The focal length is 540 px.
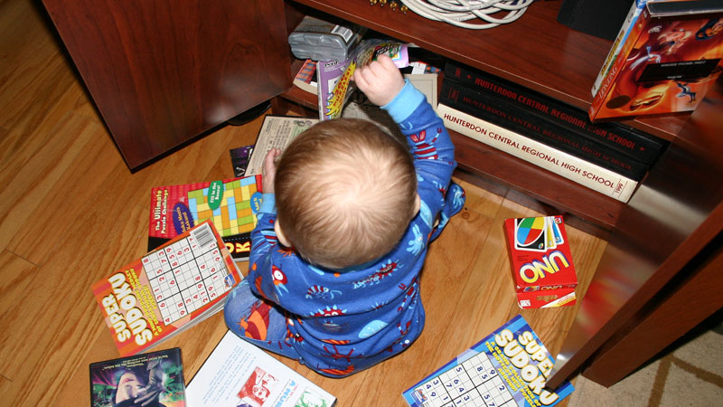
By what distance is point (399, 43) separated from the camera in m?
1.07

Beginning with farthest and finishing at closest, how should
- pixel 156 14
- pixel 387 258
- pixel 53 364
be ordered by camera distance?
pixel 53 364
pixel 156 14
pixel 387 258

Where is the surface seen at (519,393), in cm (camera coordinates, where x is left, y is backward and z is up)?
(-29, -98, -35)

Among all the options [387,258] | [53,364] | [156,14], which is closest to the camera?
[387,258]

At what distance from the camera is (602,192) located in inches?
41.6

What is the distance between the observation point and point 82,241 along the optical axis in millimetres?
1160

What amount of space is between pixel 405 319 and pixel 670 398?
21.4 inches

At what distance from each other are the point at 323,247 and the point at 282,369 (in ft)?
1.58

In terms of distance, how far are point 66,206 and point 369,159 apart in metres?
0.89

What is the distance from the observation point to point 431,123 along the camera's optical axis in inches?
31.7

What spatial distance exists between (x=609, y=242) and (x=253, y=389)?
2.42 ft

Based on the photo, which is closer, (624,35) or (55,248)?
(624,35)

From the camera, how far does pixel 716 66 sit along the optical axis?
75cm

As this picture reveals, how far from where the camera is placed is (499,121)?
105 cm

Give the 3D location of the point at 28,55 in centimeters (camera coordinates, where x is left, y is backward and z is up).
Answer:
(86, -139, 38)

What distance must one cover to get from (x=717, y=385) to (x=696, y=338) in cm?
9

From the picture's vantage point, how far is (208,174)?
1.24 m

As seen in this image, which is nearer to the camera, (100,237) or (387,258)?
(387,258)

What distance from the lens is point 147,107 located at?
1003 mm

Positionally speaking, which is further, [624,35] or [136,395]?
[136,395]

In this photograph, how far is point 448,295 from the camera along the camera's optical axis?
1.10 metres

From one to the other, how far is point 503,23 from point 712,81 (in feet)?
1.04

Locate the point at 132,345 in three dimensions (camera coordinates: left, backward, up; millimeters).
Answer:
(440, -1030, -272)
